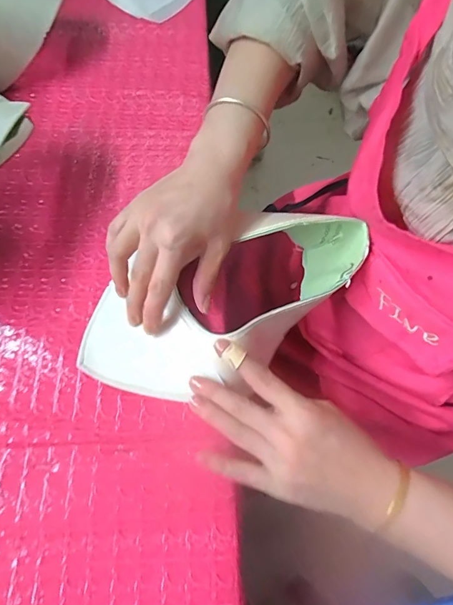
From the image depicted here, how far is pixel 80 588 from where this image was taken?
0.770 feet

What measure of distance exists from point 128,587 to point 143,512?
0.043 metres

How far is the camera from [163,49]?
1.378ft

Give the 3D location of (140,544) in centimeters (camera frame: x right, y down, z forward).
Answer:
(-5.8, 16.2, 24.4)

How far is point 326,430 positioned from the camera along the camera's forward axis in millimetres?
241

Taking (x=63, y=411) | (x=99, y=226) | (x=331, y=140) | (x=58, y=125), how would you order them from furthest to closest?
(x=331, y=140) → (x=58, y=125) → (x=99, y=226) → (x=63, y=411)

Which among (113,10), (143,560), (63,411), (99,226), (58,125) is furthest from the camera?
(113,10)

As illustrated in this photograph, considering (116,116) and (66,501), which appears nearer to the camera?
(66,501)

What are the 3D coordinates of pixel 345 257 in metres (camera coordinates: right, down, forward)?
(0.100, -0.038, 0.310)

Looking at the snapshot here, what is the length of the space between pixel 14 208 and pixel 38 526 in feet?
0.869

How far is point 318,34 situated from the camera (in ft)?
0.969

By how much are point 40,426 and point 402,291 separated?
287 millimetres

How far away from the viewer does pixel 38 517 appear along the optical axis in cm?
24.6

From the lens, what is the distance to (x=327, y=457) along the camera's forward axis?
236 mm

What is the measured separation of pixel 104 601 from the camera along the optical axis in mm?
232

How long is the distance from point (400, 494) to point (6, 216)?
385 mm

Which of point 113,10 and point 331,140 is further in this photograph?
point 331,140

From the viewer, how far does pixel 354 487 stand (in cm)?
23.4

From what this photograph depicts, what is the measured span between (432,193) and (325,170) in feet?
4.138

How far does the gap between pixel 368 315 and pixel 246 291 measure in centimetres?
15.8

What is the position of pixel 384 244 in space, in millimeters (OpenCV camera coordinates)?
(119, -44, 277)

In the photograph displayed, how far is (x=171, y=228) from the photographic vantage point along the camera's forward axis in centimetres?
25.0

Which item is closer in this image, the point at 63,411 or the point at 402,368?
the point at 63,411
